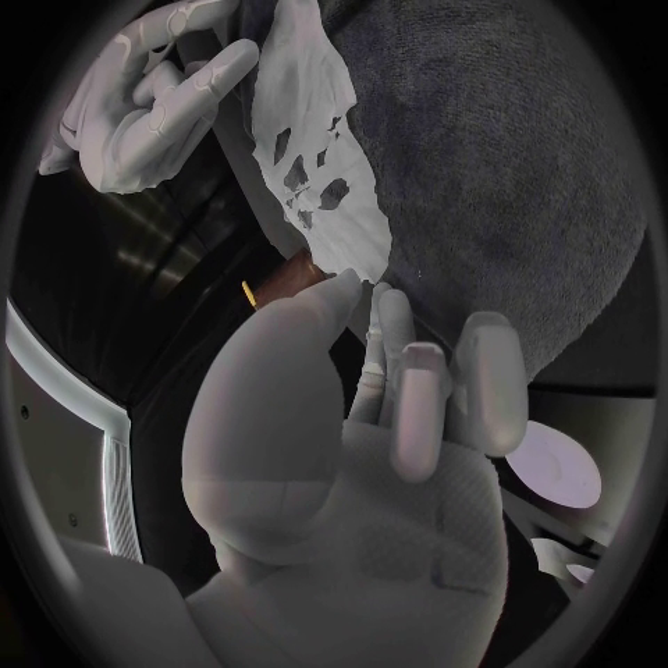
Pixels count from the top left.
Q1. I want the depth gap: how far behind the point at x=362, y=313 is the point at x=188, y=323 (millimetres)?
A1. 692 mm

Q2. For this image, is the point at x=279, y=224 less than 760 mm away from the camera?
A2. yes

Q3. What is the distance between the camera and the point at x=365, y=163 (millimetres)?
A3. 94 mm

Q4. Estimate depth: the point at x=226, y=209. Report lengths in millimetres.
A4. 825 mm

